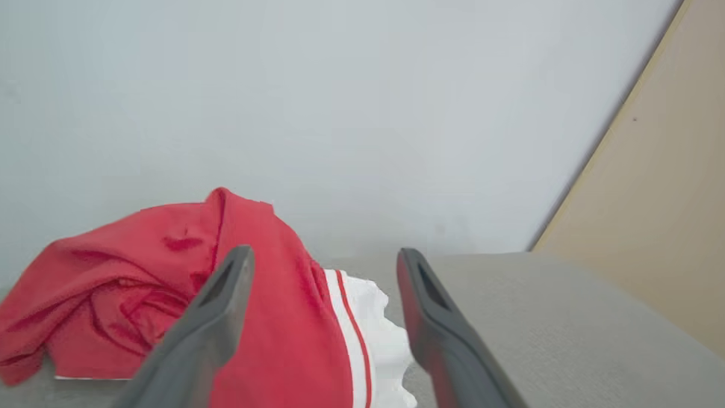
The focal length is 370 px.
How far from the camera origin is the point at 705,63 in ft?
2.716

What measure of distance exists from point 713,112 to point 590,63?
0.265 m

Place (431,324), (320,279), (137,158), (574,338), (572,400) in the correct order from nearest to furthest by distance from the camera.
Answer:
(431,324), (320,279), (572,400), (574,338), (137,158)

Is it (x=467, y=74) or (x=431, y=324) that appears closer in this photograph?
(x=431, y=324)

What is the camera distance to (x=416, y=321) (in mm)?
87

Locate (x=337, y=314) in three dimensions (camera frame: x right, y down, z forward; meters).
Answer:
(-0.015, 0.065, 0.212)

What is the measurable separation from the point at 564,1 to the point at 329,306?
2.687 feet

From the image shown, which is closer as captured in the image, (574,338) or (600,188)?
(574,338)

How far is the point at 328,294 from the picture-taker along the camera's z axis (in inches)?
8.71

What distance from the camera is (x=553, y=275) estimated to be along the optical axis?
22.21 inches

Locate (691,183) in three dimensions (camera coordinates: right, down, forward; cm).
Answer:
(69.9, -4.3, 81.3)

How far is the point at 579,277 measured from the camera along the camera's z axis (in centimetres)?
58.5

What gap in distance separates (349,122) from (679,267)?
778mm

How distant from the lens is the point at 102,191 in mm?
488

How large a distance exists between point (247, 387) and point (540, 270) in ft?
1.693

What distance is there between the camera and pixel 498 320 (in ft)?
1.290

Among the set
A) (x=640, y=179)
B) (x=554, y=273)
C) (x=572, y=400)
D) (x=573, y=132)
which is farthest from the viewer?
(x=573, y=132)

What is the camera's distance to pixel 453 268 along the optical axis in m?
0.485

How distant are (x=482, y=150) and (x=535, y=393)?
2.105 feet

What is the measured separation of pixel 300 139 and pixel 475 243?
65.7cm

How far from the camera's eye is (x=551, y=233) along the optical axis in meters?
1.064

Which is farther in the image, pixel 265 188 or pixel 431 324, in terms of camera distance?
pixel 265 188

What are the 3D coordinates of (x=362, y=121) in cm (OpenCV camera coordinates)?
(-0.2, -14.6, 66.6)
